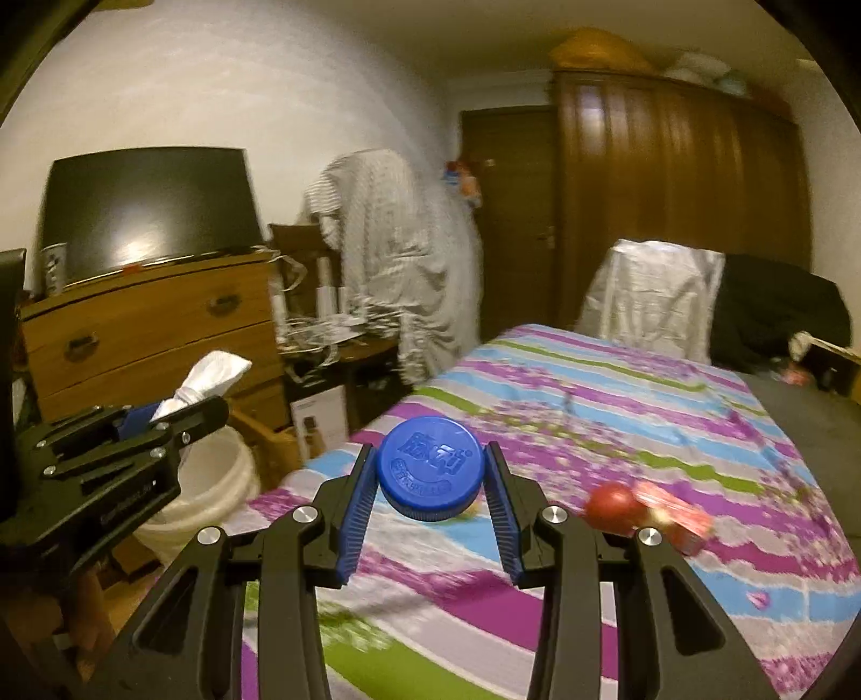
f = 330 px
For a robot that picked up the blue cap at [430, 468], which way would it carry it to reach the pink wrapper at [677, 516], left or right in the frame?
Right.
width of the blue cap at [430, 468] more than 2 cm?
Yep.
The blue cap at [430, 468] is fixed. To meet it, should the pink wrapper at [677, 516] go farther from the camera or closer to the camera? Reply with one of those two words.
Closer.
